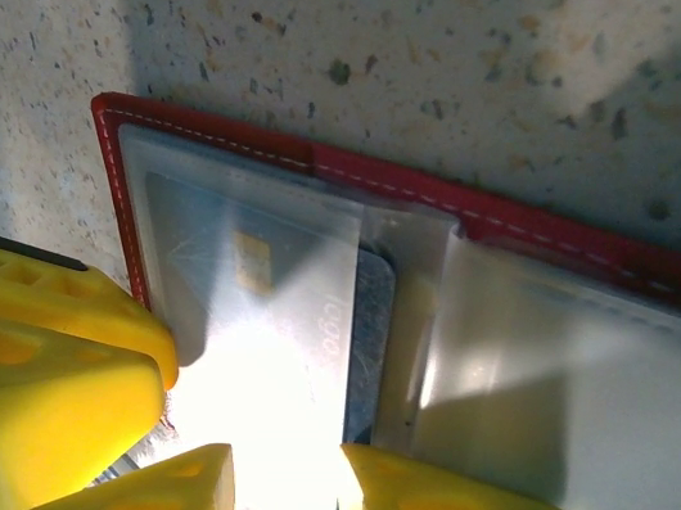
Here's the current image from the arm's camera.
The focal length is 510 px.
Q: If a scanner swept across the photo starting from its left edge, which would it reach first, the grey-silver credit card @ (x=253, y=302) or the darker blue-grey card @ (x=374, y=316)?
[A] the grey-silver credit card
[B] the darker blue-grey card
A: A
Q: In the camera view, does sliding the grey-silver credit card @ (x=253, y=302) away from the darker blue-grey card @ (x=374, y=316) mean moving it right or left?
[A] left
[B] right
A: A
